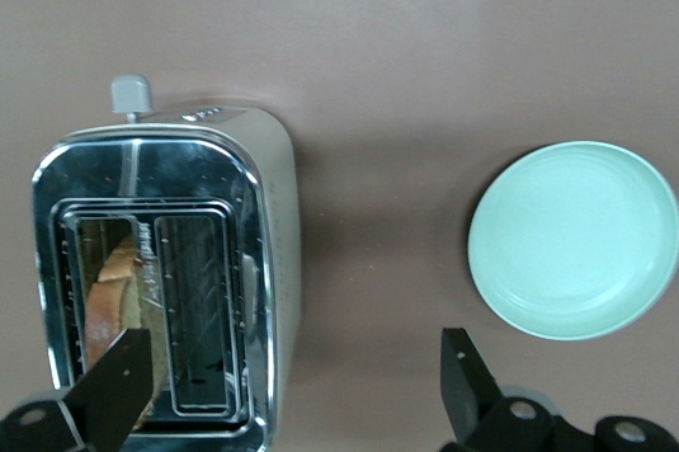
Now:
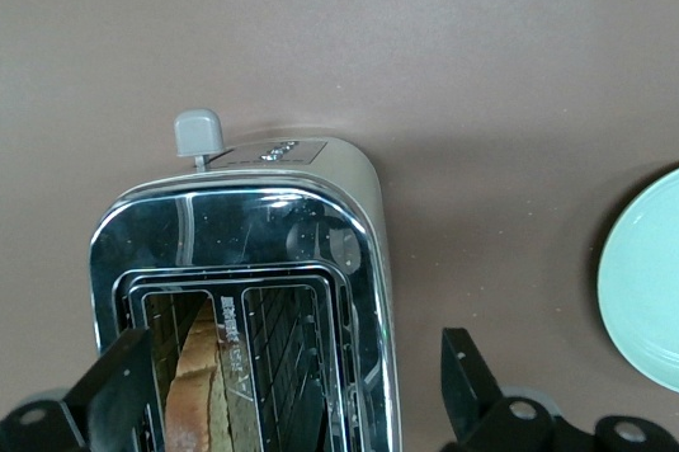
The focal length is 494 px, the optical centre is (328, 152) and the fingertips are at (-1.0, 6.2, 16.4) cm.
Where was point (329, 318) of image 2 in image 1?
[223, 244]
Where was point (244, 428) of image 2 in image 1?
[154, 330]
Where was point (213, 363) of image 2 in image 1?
[129, 274]
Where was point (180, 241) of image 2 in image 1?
[108, 177]
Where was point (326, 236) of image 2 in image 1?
[222, 178]
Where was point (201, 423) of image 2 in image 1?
[114, 312]
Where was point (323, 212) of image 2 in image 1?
[220, 160]
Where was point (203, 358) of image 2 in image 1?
[121, 270]
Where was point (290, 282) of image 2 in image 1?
[194, 214]
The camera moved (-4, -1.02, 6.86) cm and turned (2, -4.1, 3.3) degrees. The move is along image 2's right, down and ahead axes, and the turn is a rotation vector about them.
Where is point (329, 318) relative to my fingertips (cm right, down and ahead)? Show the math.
In image 1: (223, 244)
Lens distortion: small
Without the rotation = (223, 244) rotated by (-2, 4.1, -3.3) degrees = (265, 266)
Shift in x = 265 - 329 = -64 px
Pixels from centre = 265 - 328 = -63 px
Depth = (focal length * move right - pixels from centre * move ahead) / shift = (494 * (-4) - (-63) * 6.86) / (-64) = (-1976 - (-432.18)) / (-64) = -1543.82 / (-64) = 24.1 cm
Right of the camera = (x - centre x) * depth / focal length = (329 - 328) * 24.1 / 494 = 0.0 cm
Down from the camera = (y - centre y) * depth / focal length = (318 - 152) * 24.1 / 494 = 8.1 cm
Offset = (right, down, depth) - fingertips = (0.0, 8.1, 24.1) - (-1.0, 6.2, 16.4) = (1.0, 1.9, 7.7) cm
Between the fingers? no
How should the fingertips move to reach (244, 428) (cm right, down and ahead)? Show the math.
In image 1: (154, 330)
Lens distortion: small
Without the rotation = (154, 330) rotated by (-2, 4.1, -3.3) degrees = (202, 354)
Shift in y = 354 - 428 = -74 px
Pixels from centre = 354 - 152 = 202 px
Depth = (focal length * move down - pixels from centre * move ahead) / shift = (494 * (-1.02) - 202 * 6.86) / (-74) = (-503.88 - 1385.72) / (-74) = -1889.6 / (-74) = 25.5 cm
Right of the camera ~ -4.4 cm
Down from the camera ~ 14.4 cm
Offset = (right, down, depth) - fingertips = (-4.4, 14.4, 25.5) - (-1.0, 6.2, 16.4) = (-3.4, 8.2, 9.1) cm
Between the fingers? no
